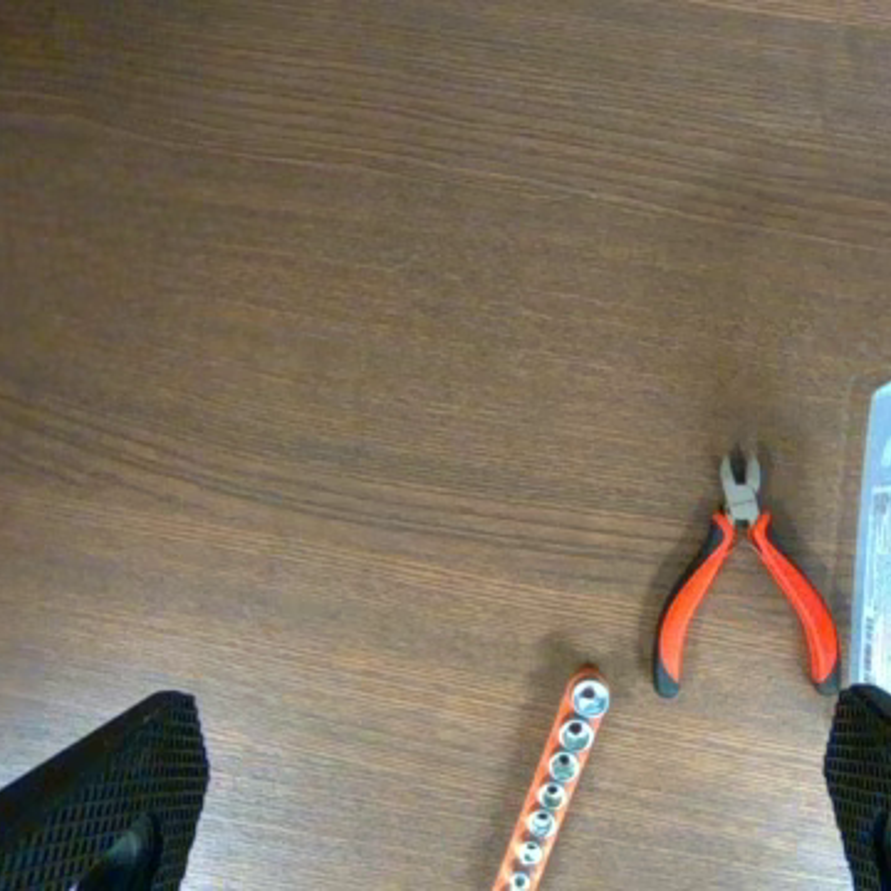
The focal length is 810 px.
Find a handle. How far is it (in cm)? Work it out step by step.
Position in the image: (699, 577)
Edges: (656, 688), (721, 514)
Apparent size = √((721 - 656)² + (688 - 514)²) = 186 px
True size ≈ 8.1 cm
Depth = focal length × true size / apparent size = 810 × 8.1 / 186 = 35.3 cm
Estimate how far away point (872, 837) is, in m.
0.086
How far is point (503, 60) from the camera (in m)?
0.385
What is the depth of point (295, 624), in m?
0.368
